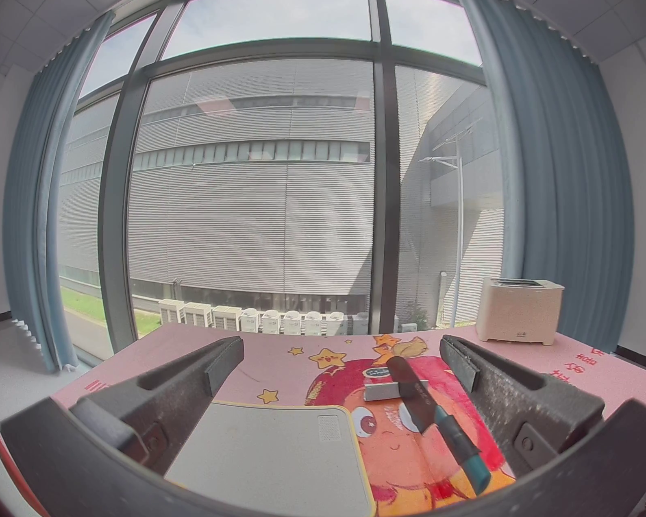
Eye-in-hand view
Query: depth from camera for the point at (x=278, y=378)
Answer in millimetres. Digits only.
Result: 415
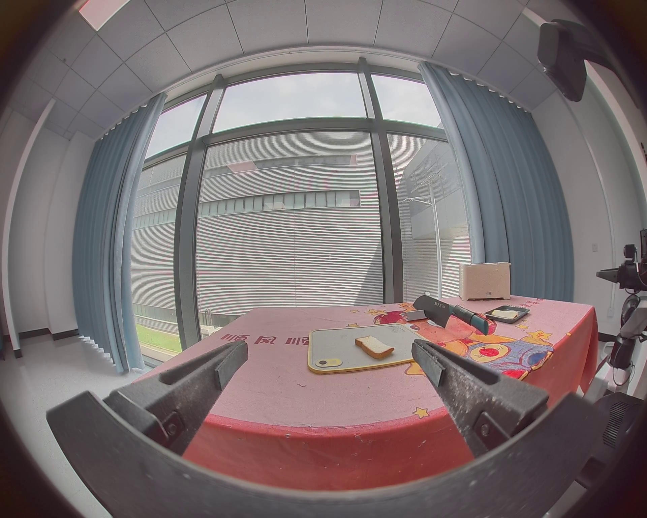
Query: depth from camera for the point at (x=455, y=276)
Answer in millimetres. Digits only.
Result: 1024
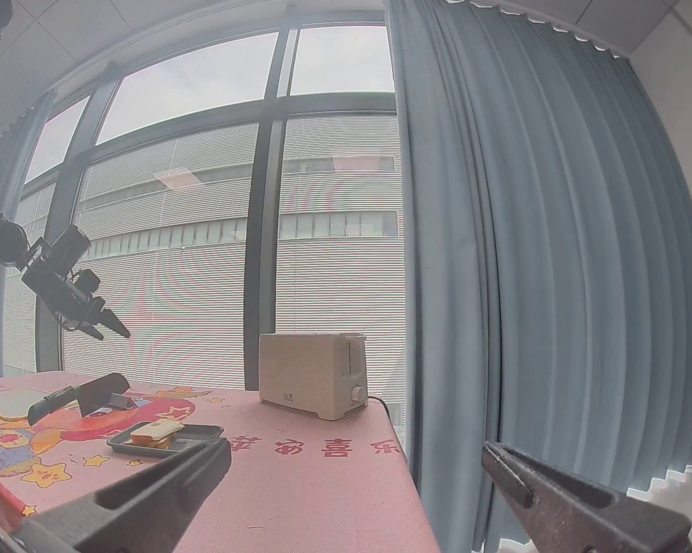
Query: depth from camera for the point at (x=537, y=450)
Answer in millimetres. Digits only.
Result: 486
